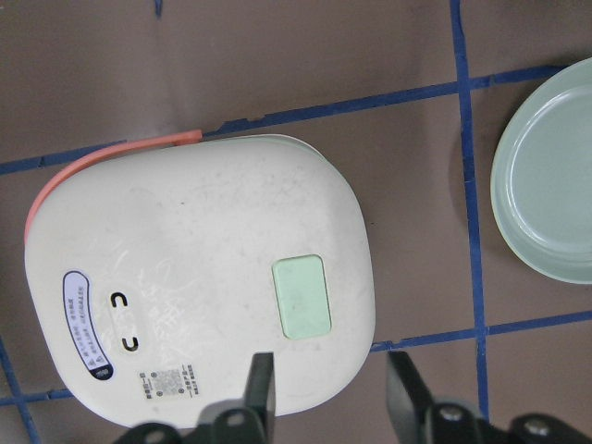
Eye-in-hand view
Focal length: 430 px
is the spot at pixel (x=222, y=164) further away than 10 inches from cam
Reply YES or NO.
NO

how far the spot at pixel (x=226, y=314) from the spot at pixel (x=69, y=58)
11.2 inches

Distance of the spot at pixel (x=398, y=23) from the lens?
14.0 inches

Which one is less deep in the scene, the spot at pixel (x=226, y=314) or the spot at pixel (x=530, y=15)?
the spot at pixel (x=226, y=314)

